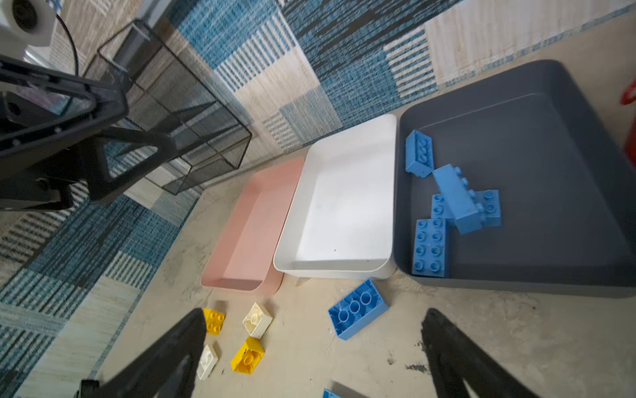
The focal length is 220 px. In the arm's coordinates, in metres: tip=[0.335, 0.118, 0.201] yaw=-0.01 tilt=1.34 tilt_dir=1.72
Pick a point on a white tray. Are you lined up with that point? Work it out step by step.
White tray: pixel (336, 236)
Going straight down, the gripper lands at: (425, 392)
Offset right in the picture ≈ -0.068 m
Offset up in the picture ≈ 0.184 m
Picture right, in the arm's axes = (cos(yaw), sin(yaw)) = (cos(-0.01), sin(-0.01)) = (1.000, -0.010)
Picture up, in the arm's axes = (-sin(yaw), cos(yaw)) = (0.010, 1.000)
Move = offset right × picture right + offset up × picture up = -0.068 × (1.000, -0.010) + 0.184 × (0.010, 1.000) = (-0.066, 0.185) m
Target = tip + move = (0.335, 0.118) + (-0.066, 0.185) = (0.269, 0.303) m
Length of the move = √((-0.066)² + 0.185²) = 0.196 m
Lined up (within 0.02 m)? 0.196 ≥ 0.02, so no
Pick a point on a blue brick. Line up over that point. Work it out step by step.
Blue brick: pixel (431, 263)
Going straight down, the gripper lands at: (425, 392)
Offset right in the picture ≈ 0.047 m
Offset up in the picture ≈ 0.090 m
Picture right, in the arm's axes = (cos(yaw), sin(yaw)) = (cos(-0.01), sin(-0.01)) = (1.000, -0.010)
Picture up, in the arm's axes = (-sin(yaw), cos(yaw)) = (0.010, 1.000)
Move = offset right × picture right + offset up × picture up = 0.047 × (1.000, -0.010) + 0.090 × (0.010, 1.000) = (0.048, 0.090) m
Target = tip + move = (0.335, 0.118) + (0.048, 0.090) = (0.383, 0.208) m
Length of the move = √(0.048² + 0.090²) = 0.102 m
Lined up before moving (within 0.02 m)? 0.102 ≥ 0.02, so no
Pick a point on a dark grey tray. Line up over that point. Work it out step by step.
Dark grey tray: pixel (515, 127)
Going straight down, the gripper lands at: (425, 392)
Offset right in the picture ≈ 0.203 m
Offset up in the picture ≈ 0.232 m
Picture right, in the arm's axes = (cos(yaw), sin(yaw)) = (cos(-0.01), sin(-0.01)) = (1.000, -0.010)
Picture up, in the arm's axes = (-sin(yaw), cos(yaw)) = (0.010, 1.000)
Move = offset right × picture right + offset up × picture up = 0.203 × (1.000, -0.010) + 0.232 × (0.010, 1.000) = (0.205, 0.230) m
Target = tip + move = (0.335, 0.118) + (0.205, 0.230) = (0.540, 0.348) m
Length of the move = √(0.205² + 0.230²) = 0.308 m
Lined up before moving (within 0.02 m)? 0.308 ≥ 0.02, so no
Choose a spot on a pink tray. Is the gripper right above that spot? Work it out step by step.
Pink tray: pixel (239, 268)
Going straight down, the gripper lands at: (425, 392)
Offset right in the picture ≈ -0.288 m
Offset up in the picture ≈ 0.204 m
Picture right, in the arm's axes = (cos(yaw), sin(yaw)) = (cos(-0.01), sin(-0.01)) = (1.000, -0.010)
Picture up, in the arm's axes = (-sin(yaw), cos(yaw)) = (0.010, 1.000)
Move = offset right × picture right + offset up × picture up = -0.288 × (1.000, -0.010) + 0.204 × (0.010, 1.000) = (-0.286, 0.207) m
Target = tip + move = (0.335, 0.118) + (-0.286, 0.207) = (0.049, 0.325) m
Length of the move = √((-0.286)² + 0.207²) = 0.353 m
Lined up (within 0.02 m)? 0.353 ≥ 0.02, so no
